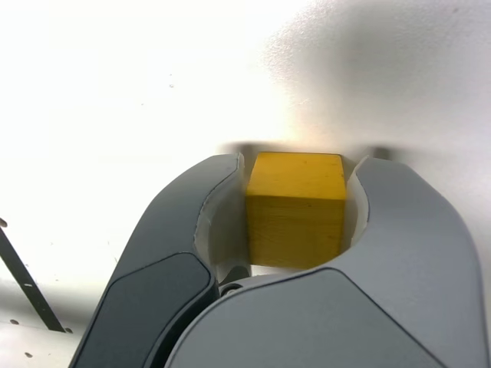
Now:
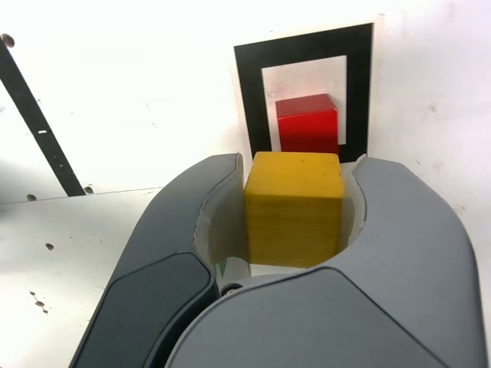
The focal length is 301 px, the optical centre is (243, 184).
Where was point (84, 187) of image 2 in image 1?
[64, 327]
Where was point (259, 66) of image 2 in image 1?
hidden
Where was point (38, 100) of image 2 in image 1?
[26, 264]
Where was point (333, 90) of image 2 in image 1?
hidden
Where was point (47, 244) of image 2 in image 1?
[26, 353]
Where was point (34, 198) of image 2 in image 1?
[17, 323]
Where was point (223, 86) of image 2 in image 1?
hidden
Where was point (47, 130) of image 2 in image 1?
[32, 284]
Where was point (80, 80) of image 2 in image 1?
[65, 262]
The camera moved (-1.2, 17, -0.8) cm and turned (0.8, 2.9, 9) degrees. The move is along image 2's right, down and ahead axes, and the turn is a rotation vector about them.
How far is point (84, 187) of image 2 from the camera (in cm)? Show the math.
Same point in image 1: (64, 327)
Lens distortion: small
With the camera's turn undone = (64, 327) rotated by (-0.8, -2.9, -9) degrees = (68, 365)
Disparity in y = 365 − 187 = 178 px
Pixels from centre = 365 − 184 = 181 px
Depth = (focal length × move down − pixels from centre × move ahead) / disparity = (301 × 17 − 181 × (-0.8)) / 178 = (5117 − (-144.8)) / 178 = 5261.8 / 178 = 29.6 cm
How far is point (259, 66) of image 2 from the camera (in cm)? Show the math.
Same point in image 1: hidden, so can't triangulate
Estimated depth ≈ 22.3 cm
